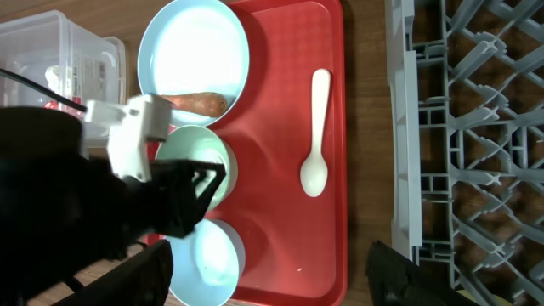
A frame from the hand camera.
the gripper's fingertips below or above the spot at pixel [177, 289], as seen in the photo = Above
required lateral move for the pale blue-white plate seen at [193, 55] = Left
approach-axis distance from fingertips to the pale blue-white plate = 36.7 cm
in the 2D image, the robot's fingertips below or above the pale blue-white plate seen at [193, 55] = Below
